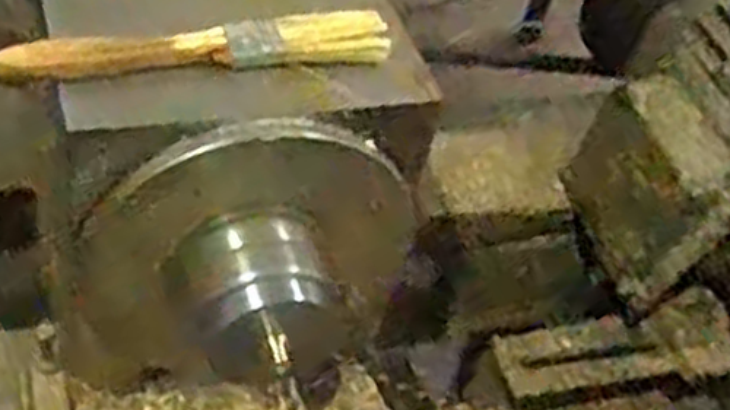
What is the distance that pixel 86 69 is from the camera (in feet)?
1.364

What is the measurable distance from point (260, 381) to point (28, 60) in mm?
219

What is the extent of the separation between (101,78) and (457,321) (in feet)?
1.265

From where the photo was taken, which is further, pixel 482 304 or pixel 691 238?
pixel 482 304

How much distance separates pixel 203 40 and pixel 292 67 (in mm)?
38

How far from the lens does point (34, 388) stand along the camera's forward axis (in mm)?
506

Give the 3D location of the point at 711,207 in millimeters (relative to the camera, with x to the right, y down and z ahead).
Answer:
(175, 1, 579)

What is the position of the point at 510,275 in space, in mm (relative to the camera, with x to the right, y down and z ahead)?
(95, 46, 738)

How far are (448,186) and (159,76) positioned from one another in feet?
0.930

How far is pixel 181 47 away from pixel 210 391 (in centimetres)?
19.6

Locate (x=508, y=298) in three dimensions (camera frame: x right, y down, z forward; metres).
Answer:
(0.094, 0.061, 0.741)

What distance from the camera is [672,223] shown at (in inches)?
23.33

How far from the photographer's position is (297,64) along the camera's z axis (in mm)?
444

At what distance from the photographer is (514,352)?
2.200ft

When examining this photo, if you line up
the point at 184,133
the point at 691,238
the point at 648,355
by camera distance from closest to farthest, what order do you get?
the point at 184,133
the point at 691,238
the point at 648,355

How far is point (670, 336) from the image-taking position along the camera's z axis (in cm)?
68.3

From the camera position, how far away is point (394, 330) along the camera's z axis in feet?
2.453

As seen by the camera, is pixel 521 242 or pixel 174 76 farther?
pixel 521 242

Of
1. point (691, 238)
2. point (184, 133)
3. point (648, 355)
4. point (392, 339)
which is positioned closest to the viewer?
point (184, 133)

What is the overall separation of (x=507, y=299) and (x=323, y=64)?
336 mm

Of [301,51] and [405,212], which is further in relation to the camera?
[405,212]

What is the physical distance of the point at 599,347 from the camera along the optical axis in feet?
2.209

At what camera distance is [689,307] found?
68.6 cm
